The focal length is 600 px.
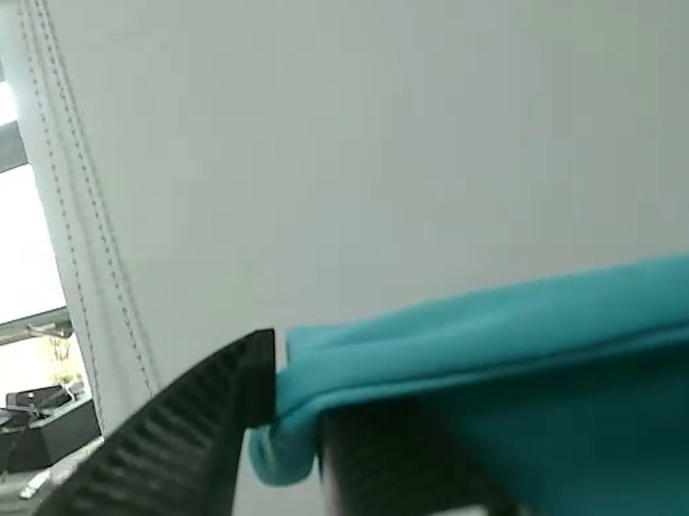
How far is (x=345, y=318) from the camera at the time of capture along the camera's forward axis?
0.592m

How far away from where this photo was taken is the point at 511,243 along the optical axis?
56.2 cm

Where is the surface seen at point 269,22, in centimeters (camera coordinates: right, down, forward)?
(-7.6, -23.9, 60.2)

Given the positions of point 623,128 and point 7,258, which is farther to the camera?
point 7,258

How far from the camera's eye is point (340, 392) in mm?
115

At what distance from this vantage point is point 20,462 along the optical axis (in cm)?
83.4

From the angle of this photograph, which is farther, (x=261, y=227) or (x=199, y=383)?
(x=261, y=227)

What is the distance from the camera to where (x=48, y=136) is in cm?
64.6

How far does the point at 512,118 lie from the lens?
566 millimetres

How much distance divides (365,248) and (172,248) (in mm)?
206

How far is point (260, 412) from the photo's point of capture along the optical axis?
0.388ft

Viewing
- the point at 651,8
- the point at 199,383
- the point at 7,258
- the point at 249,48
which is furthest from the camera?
the point at 7,258

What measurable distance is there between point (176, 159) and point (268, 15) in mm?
175

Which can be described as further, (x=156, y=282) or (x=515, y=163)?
(x=156, y=282)

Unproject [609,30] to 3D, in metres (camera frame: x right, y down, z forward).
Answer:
(0.238, -0.205, 0.551)

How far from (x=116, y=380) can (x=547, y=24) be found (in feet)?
1.835

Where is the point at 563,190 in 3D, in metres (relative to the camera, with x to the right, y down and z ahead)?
(0.199, -0.062, 0.559)

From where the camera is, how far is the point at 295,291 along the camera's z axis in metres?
0.600

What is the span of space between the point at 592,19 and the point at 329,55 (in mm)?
242

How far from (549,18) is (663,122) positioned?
5.39 inches

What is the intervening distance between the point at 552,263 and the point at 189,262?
14.01 inches

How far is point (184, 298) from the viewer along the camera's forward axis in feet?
2.046

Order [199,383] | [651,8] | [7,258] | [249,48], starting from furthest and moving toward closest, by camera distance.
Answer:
[7,258] > [249,48] > [651,8] > [199,383]
